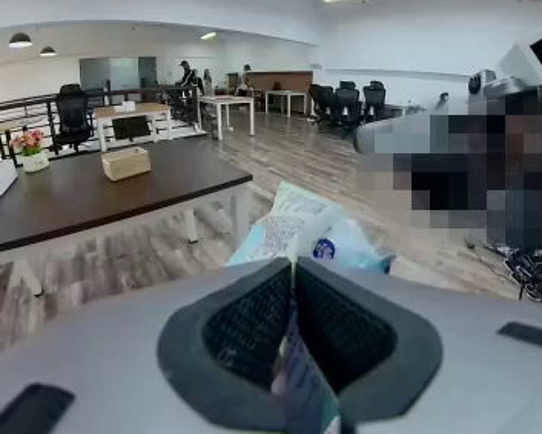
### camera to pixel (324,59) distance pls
5.0 meters

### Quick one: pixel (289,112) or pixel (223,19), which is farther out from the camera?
Pixel (289,112)

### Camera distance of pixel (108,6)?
2.2 meters

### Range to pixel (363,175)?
2.7 meters

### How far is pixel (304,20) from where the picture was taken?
4.3 meters

